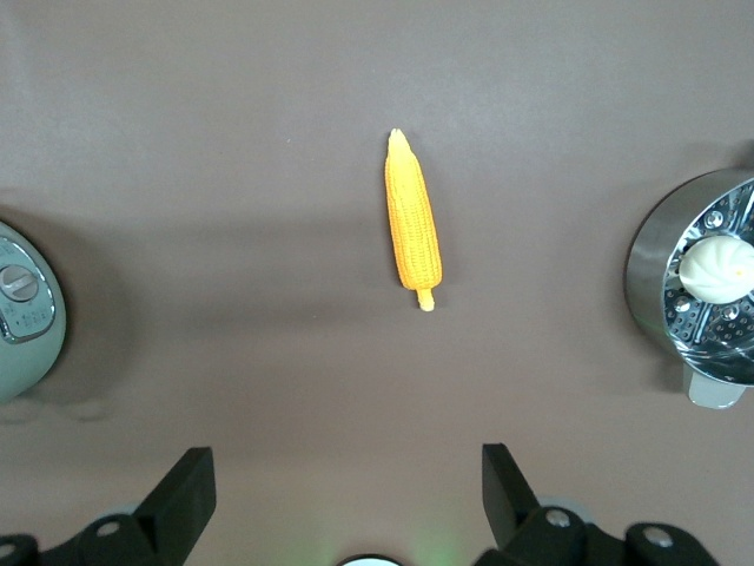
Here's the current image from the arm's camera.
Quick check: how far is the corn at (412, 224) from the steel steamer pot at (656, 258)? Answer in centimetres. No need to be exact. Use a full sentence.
The distance separating the corn at (412, 224) and the steel steamer pot at (656, 258) is roughly 27 cm.
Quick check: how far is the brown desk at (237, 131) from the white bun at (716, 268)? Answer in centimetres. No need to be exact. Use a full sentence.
The distance separating the brown desk at (237, 131) and the white bun at (716, 268) is roughly 57 cm.
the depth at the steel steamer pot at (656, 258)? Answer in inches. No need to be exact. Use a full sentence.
The range from the camera to the steel steamer pot at (656, 258) is 19 in.
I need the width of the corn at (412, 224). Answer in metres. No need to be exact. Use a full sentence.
To fit around the corn at (412, 224), the fingers should spread 0.05 m.
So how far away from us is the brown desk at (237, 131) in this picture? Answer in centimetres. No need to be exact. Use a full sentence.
The brown desk at (237, 131) sits 52 cm from the camera.
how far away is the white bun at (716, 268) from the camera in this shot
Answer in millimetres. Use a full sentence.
Along the camera's viewing axis, the white bun at (716, 268) is 513 mm out.
